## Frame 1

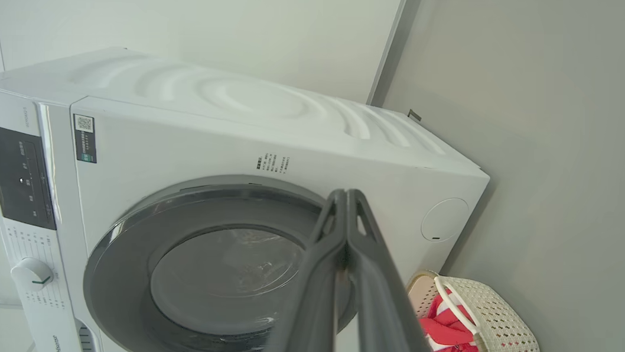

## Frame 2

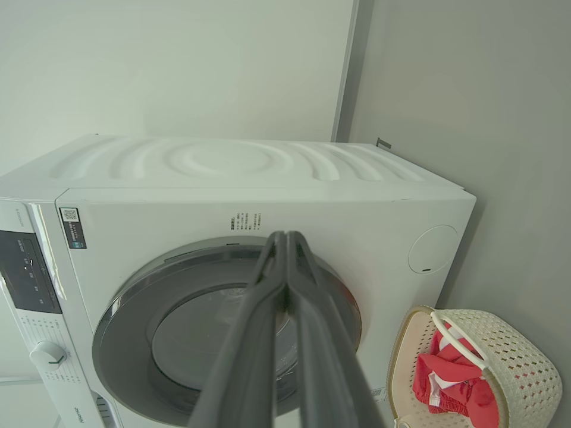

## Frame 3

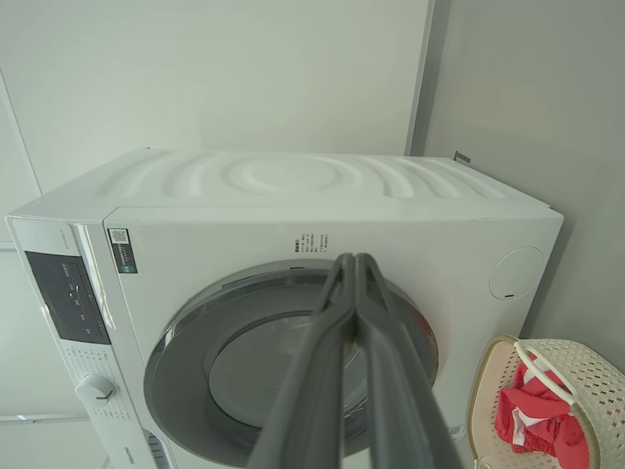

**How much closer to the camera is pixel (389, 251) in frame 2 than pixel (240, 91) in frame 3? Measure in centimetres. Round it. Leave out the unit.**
41

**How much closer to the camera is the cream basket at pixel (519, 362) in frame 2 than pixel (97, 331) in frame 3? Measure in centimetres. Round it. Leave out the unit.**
9

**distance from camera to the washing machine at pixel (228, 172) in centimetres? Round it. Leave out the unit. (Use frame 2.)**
51

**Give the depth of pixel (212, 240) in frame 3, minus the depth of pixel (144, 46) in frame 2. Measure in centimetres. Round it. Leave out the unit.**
-39

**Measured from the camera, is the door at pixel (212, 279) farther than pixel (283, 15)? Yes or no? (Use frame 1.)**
no

